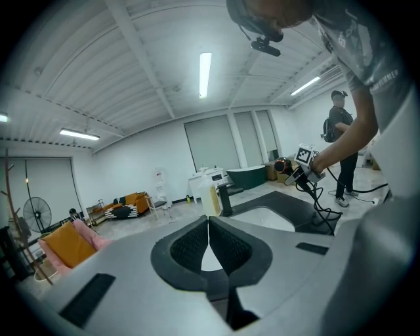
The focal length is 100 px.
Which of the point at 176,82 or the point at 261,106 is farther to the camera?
the point at 261,106

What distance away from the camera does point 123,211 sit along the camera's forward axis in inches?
91.82

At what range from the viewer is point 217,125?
3226 mm

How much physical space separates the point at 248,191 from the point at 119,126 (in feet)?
14.115

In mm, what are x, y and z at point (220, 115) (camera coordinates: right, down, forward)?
(425, -1837, 3206)

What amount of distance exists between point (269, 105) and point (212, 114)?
93.33 inches

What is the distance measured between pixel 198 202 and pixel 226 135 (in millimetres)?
2343

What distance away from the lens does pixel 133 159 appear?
2944 millimetres

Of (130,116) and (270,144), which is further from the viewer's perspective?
(270,144)

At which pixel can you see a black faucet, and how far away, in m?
(226, 200), 0.571 m

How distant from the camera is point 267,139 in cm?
337.5

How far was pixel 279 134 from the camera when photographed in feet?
10.720

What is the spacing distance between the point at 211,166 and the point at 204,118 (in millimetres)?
1662

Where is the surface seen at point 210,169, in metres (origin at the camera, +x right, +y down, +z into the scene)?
(0.074, 0.034, 3.107)

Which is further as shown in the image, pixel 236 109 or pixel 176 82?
pixel 236 109

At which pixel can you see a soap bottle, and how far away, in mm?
(212,201), 516 mm

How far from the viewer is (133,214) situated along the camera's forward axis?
2.333m

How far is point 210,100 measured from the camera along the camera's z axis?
8.692 feet

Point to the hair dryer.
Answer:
[283,164]

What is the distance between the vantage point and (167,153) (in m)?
3.067
